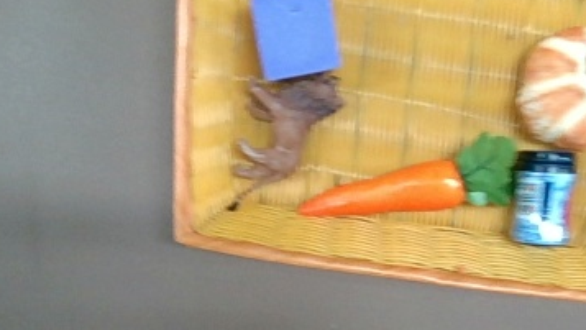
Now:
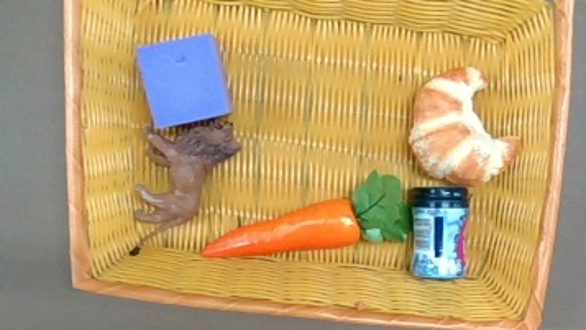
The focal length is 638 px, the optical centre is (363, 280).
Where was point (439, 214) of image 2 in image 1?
[548, 178]
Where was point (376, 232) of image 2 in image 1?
[480, 195]
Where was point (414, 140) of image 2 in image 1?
[525, 101]
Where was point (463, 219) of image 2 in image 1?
[572, 185]
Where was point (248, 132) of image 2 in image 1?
[351, 88]
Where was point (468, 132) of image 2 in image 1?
[583, 94]
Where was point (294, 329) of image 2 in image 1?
[387, 291]
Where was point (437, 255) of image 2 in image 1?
[544, 220]
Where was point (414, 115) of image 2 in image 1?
[524, 76]
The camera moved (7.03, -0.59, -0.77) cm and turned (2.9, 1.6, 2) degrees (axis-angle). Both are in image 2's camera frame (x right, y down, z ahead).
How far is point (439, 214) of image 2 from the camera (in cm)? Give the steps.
In image 1: (548, 178)
Lens distortion: small
Without the rotation = (548, 178) rotated by (-2.9, -1.6, -2) degrees = (525, 206)
Shift in x = 525 - 439 = 86 px
Pixels from centre = 525 - 363 = 162 px
Depth = (focal length · move right - pixels from centre · move ahead) / shift = (638 · 7.03 - 162 · (-0.77)) / 86 = (4485.14 - (-124.74)) / 86 = 4609.88 / 86 = 53.6 cm
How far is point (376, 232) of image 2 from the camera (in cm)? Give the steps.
In image 1: (480, 195)
Lens distortion: small
Without the rotation = (480, 195) rotated by (-2.9, -1.6, -2) degrees = (459, 224)
Shift in x = 459 - 376 = 83 px
Pixels from centre = 459 - 363 = 96 px
Depth = (focal length · move right - pixels from centre · move ahead) / shift = (638 · 7.03 - 96 · (-0.77)) / 83 = (4485.14 - (-73.92)) / 83 = 4559.06 / 83 = 54.9 cm
